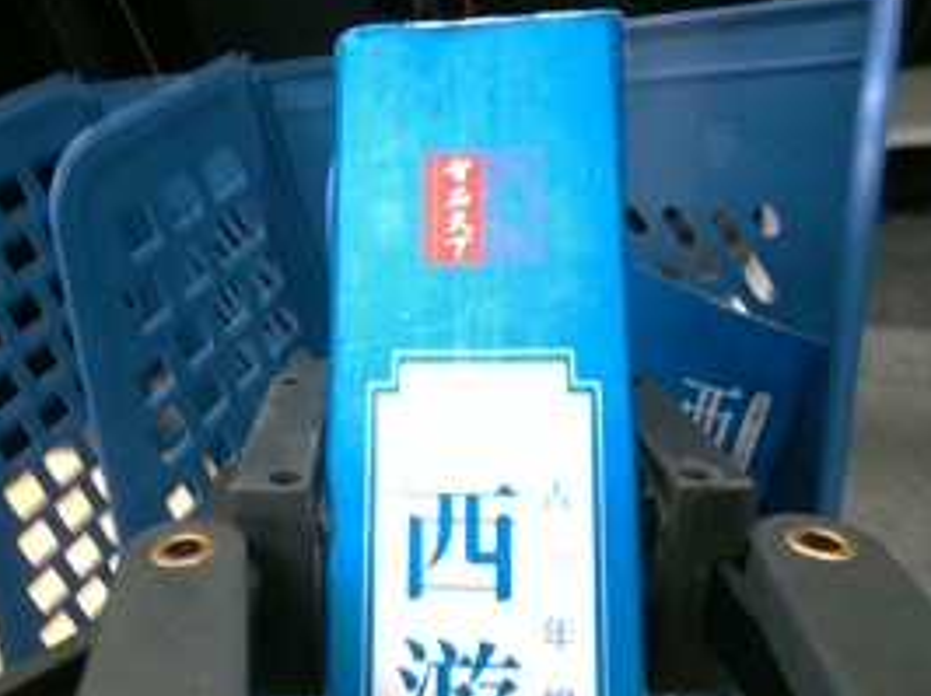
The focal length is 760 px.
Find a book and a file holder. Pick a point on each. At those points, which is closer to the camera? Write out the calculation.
Book: pixel (474, 295), depth ≈ 8.0 cm
File holder: pixel (180, 313), depth ≈ 21.7 cm
Depths: 8.0 < 21.7
Closer to the camera: book
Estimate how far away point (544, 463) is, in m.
0.077
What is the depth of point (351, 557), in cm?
7.8
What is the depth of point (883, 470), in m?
1.214
